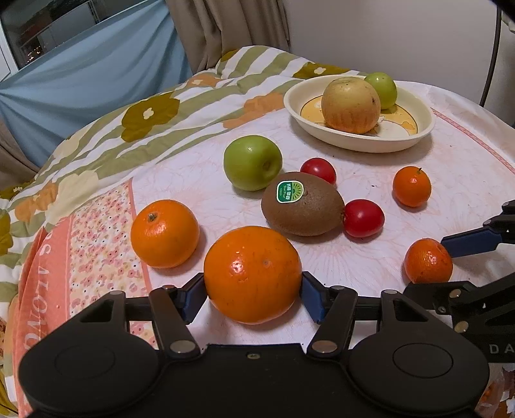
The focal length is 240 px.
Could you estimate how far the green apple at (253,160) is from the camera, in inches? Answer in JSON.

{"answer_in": 7.9}

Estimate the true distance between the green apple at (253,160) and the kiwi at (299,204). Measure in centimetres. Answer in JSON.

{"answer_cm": 6.1}

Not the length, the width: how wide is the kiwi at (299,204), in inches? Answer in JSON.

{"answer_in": 2.5}

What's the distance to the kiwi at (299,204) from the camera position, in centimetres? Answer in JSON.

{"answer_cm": 16.8}

